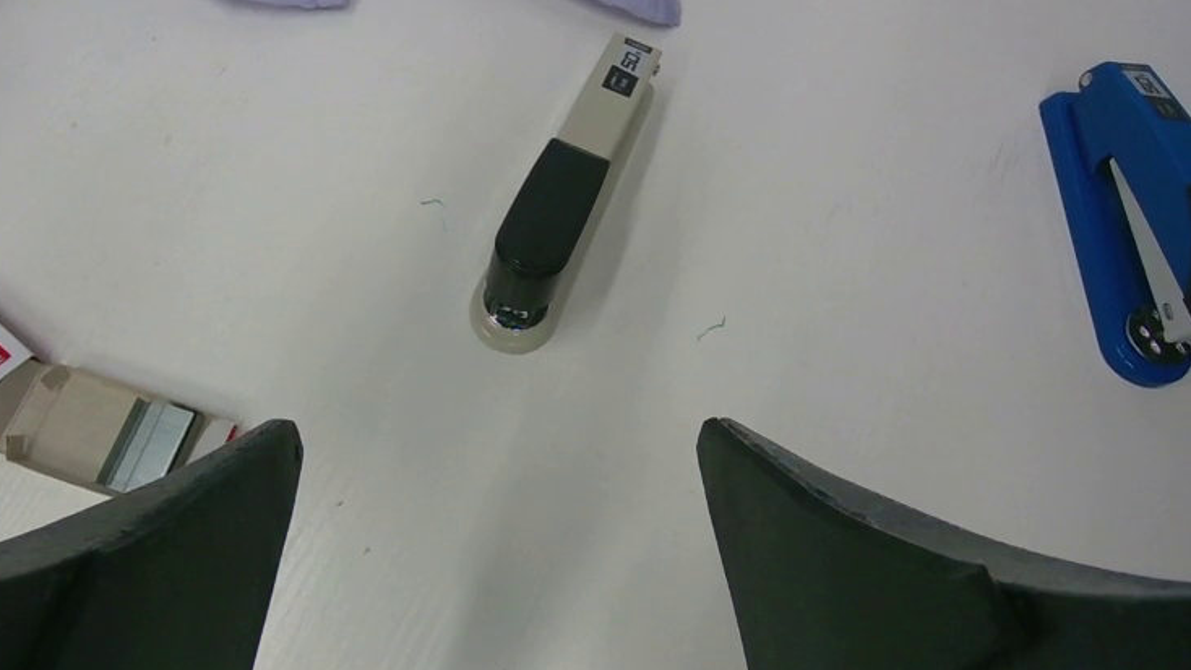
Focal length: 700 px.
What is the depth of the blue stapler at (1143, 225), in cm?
32.3
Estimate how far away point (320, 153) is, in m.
0.320
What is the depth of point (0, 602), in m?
0.061
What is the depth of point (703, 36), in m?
0.358
